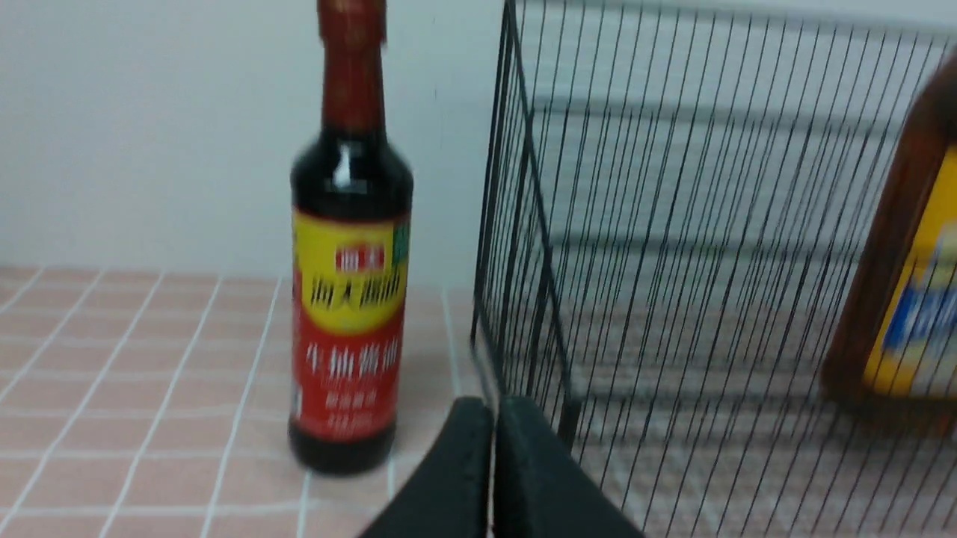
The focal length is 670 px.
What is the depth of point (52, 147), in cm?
53.8
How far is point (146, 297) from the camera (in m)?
0.585
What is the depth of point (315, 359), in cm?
35.8
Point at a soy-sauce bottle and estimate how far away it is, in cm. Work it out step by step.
Location: (347, 284)
Opposite edges: (292, 237), (410, 238)
Apparent size = √((410 − 292)² + (238 − 237)²) = 118 px
Physical size ≈ 5.8 cm
Depth = focal length × physical size ÷ apparent size = 670 × 5.8 ÷ 118 = 32.9 cm
